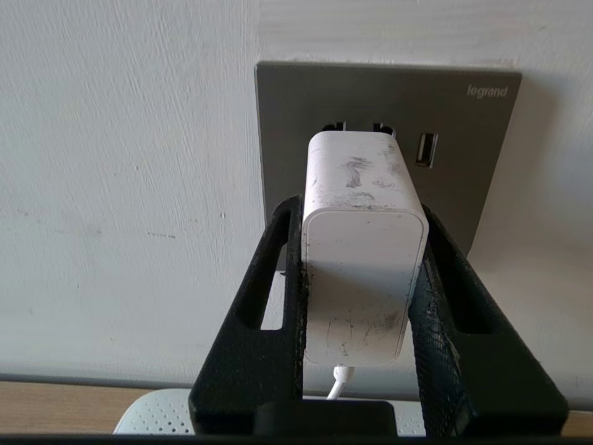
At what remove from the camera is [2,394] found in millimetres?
255

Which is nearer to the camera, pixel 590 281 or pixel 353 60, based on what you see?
pixel 353 60

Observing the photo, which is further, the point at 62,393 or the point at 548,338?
the point at 62,393

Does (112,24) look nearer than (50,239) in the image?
Yes

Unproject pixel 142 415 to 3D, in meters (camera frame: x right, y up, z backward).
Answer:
(-0.080, -0.099, -0.211)

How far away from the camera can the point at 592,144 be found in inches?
6.11

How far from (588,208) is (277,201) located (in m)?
0.14

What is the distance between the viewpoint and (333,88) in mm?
141

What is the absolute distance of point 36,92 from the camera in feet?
0.52

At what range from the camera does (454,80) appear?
136 mm

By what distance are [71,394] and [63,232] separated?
0.12 metres

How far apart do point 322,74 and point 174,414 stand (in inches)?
7.16

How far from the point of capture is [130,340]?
233 mm

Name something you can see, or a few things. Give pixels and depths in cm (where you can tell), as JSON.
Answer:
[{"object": "dark grey wall socket", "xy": [478, 154], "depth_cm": 14.8}, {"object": "white adapter", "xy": [361, 271]}]

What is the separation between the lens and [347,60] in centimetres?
14.4

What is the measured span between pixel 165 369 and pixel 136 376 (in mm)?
21

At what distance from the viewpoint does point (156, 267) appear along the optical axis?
20.2 centimetres

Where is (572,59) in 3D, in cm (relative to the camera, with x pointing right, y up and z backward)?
(9.8, 5.8, -13.9)
